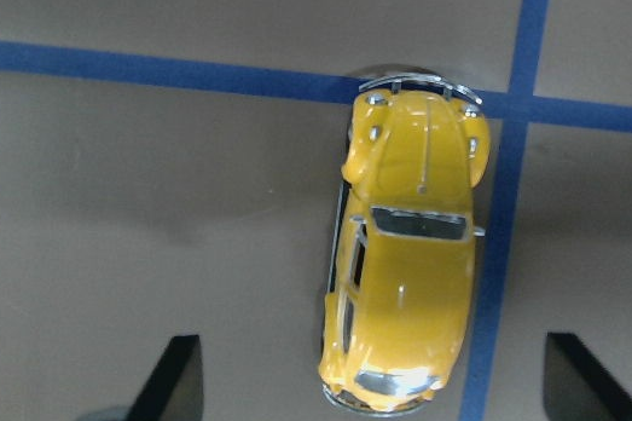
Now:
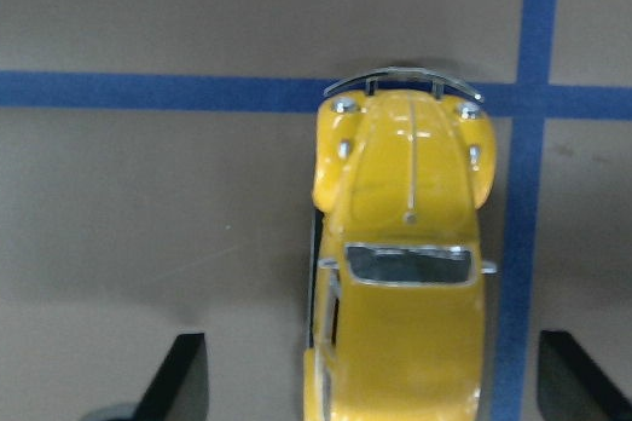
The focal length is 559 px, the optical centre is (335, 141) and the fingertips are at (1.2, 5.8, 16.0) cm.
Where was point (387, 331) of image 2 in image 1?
[401, 272]
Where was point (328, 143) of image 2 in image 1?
[361, 128]
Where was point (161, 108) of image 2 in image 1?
[226, 91]
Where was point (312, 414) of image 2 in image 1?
[331, 342]
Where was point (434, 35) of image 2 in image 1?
[446, 50]
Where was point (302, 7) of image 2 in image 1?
[345, 19]
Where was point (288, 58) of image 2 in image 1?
[330, 59]
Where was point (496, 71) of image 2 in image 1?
[493, 82]
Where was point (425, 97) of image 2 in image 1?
[438, 98]
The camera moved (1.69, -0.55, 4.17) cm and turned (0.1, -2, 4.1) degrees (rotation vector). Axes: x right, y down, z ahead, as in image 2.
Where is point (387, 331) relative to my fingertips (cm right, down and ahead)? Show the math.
In image 1: (401, 272)
Lens distortion: small
Without the rotation = (401, 272) rotated by (-0.1, 2, -4.1) degrees = (430, 268)
Disparity in y = 268 - 331 = -63 px
Pixels from centre = 268 - 141 = 127 px
Depth = (focal length * move down - pixels from centre * move ahead) / disparity = (559 * (-0.55) - 127 * 4.17) / (-63) = (-307.45 - 529.59) / (-63) = -837.04 / (-63) = 13.3 cm
Right of the camera = (x - centre x) * depth / focal length = (387 - 335) * 13.3 / 559 = 1.2 cm
Down from the camera = (y - centre y) * depth / focal length = (331 - 141) * 13.3 / 559 = 4.5 cm
From the fingertips = (right, down, depth) - fingertips = (1.2, 4.5, 13.3) - (1.2, 5.8, 16.0) = (0.0, -1.3, -2.7) cm
Between the fingers? maybe
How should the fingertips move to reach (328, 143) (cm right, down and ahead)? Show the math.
In image 1: (361, 128)
Lens distortion: small
Without the rotation = (361, 128) rotated by (-0.1, 2, -4.1) degrees = (380, 126)
Disparity in x = 380 - 328 = 52 px
Pixels from centre = 380 - 335 = 45 px
Depth = (focal length * move right - pixels from centre * move ahead) / disparity = (559 * 1.69 - 45 * 4.17) / 52 = (944.71 - 187.65) / 52 = 757.06 / 52 = 14.6 cm
Right of the camera = (x - centre x) * depth / focal length = (328 - 335) * 14.6 / 559 = -0.2 cm
Down from the camera = (y - centre y) * depth / focal length = (143 - 141) * 14.6 / 559 = 0.1 cm
From the fingertips = (right, down, depth) - fingertips = (-0.2, 0.1, 14.6) - (1.2, 5.8, 16.0) = (-1.4, -5.7, -1.4) cm
Between the fingers? no
